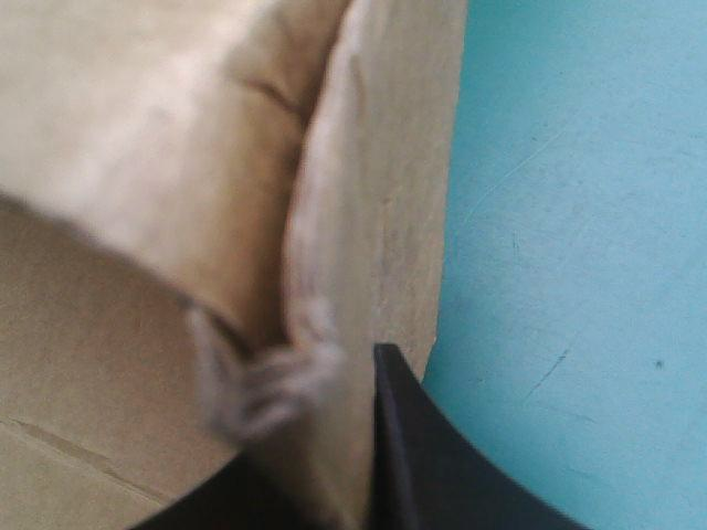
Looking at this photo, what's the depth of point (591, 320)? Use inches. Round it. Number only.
9
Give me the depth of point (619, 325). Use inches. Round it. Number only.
9
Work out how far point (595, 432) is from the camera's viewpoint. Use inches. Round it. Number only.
9
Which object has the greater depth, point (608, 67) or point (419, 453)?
point (608, 67)
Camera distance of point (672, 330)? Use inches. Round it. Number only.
9
